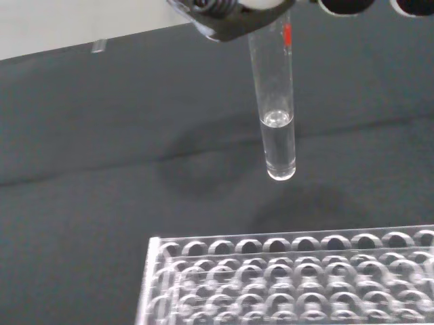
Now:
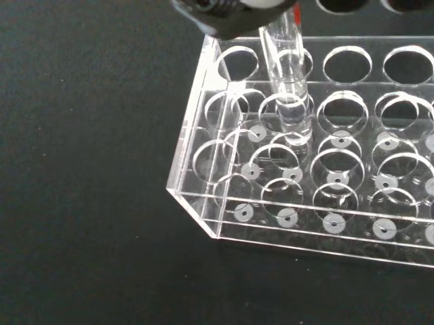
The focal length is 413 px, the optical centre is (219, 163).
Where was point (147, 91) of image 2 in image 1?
[116, 264]
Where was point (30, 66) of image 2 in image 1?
[35, 254]
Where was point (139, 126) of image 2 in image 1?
[112, 288]
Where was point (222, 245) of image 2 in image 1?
out of view
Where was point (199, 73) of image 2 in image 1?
[148, 260]
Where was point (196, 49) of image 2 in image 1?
[146, 234]
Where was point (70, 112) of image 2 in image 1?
[65, 283]
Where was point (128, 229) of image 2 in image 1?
out of view
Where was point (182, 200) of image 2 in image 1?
out of view
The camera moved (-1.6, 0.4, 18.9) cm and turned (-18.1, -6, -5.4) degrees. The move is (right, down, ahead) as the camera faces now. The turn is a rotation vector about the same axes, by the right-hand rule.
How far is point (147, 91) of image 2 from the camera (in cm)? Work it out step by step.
Match in image 1: (116, 264)
Lens distortion: small
Corrected for the turn = (116, 264) rotated by (18.1, 6, 5.4) degrees = (160, 123)
Parallax in y = 123 - 91 = 32 px
Pixels from centre = 123 - 163 = -40 px
Depth = (focal length · move down - pixels from centre · move ahead) / parallax = (413 · 0.4 - (-40) · 18.9) / 32 = (165.2 - (-756)) / 32 = 921.2 / 32 = 28.8 cm
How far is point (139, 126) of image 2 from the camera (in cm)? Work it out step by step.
Match in image 1: (112, 288)
Lens distortion: small
Corrected for the turn = (112, 288) rotated by (18.1, 6, 5.4) degrees = (156, 145)
Parallax in y = 145 - 126 = 19 px
Pixels from centre = 145 - 163 = -18 px
Depth = (focal length · move down - pixels from centre · move ahead) / parallax = (413 · 0.4 - (-18) · 18.9) / 19 = (165.2 - (-340.2)) / 19 = 505.4 / 19 = 26.6 cm
